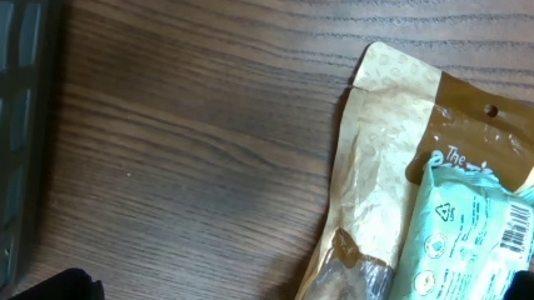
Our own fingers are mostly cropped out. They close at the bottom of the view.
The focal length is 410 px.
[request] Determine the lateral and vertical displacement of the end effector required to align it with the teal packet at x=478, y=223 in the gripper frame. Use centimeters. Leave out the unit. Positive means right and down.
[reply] 9.6, 5.2
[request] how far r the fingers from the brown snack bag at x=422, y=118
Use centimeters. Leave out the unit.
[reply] 14.7
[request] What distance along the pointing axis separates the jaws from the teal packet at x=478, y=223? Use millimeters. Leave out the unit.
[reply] 97
